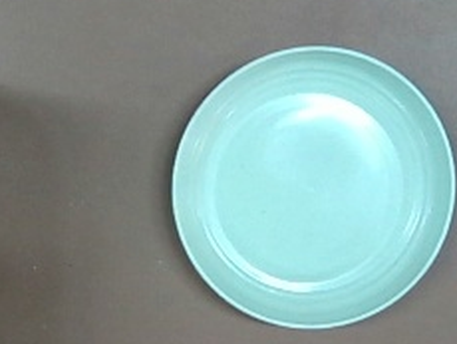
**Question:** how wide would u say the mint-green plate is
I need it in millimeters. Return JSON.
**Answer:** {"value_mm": 198}

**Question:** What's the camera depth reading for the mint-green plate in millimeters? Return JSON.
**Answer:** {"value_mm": 554}

